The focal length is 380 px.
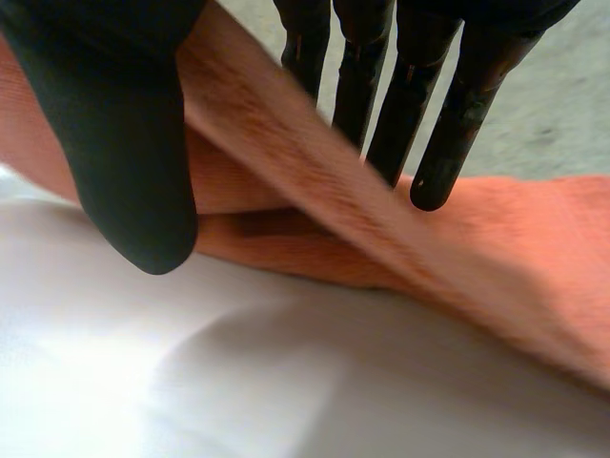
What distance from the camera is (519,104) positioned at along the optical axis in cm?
50.1

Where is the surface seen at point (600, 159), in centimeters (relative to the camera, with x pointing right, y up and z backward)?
(38.1, 8.4, -47.3)

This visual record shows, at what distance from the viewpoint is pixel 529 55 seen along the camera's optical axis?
48.3 cm

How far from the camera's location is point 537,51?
478 millimetres

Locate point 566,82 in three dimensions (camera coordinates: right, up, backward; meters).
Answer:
(0.336, 0.182, -0.471)

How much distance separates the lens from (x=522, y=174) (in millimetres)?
519

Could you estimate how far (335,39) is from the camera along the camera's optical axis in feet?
1.949

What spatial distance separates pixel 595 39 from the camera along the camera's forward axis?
44.9cm

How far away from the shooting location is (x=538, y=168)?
0.507m

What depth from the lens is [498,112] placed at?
1.690 ft

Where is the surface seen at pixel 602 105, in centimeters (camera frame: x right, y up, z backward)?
(37.2, 14.9, -46.0)

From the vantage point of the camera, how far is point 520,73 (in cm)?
49.2
